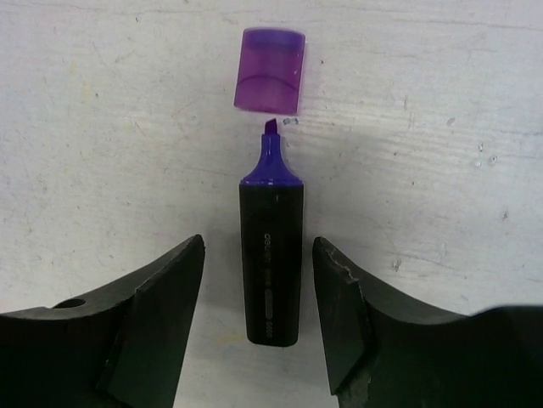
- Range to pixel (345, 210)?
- 14.6 cm
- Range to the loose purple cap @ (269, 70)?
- 13.0 cm
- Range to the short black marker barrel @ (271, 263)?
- 13.9 cm
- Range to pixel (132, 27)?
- 15.3 cm
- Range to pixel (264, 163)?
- 13.7 cm
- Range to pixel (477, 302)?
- 14.0 cm
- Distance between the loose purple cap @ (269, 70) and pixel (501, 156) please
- 9.9 cm
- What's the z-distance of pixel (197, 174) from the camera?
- 15.7 cm
